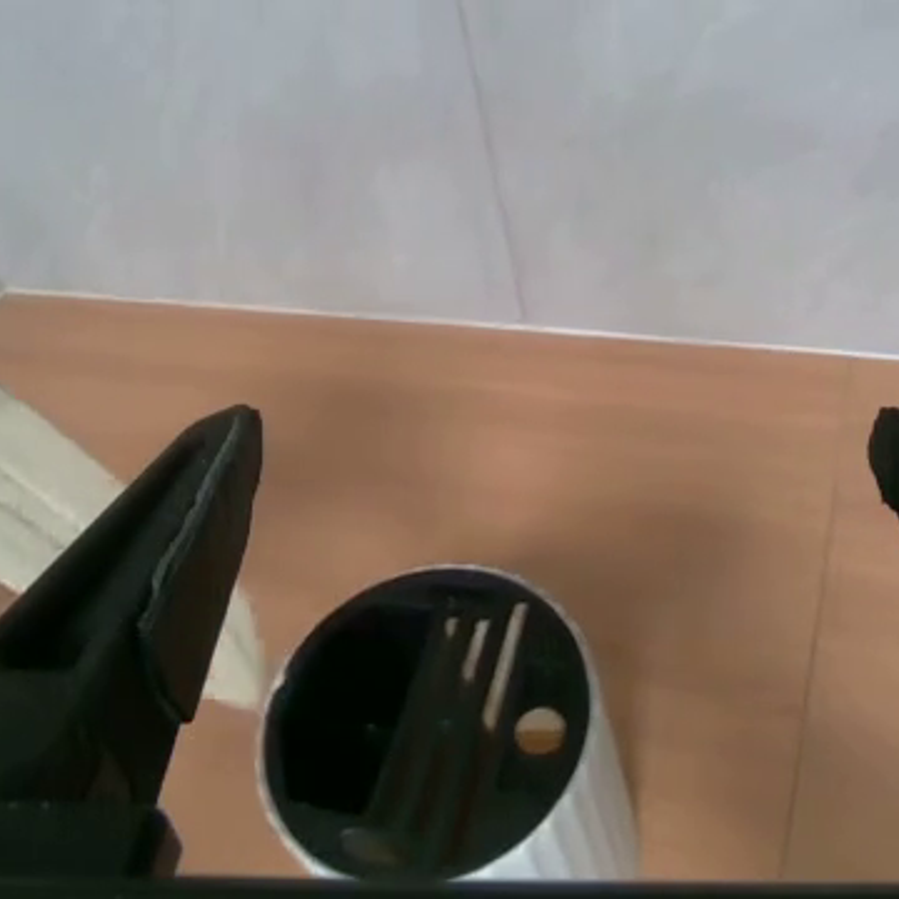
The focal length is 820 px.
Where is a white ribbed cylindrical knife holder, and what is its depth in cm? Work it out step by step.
Location: (440, 757)
Endpoints: (265, 722), (608, 722)
Span in pixels = 608 − 265 = 343 px
Real span ≈ 14.0 cm
Distance = focal length × real span / span in pixels = 820 × 14.0 / 343 = 33.5 cm
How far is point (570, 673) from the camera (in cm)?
33.4
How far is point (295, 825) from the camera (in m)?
0.305
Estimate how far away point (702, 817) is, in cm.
50.1
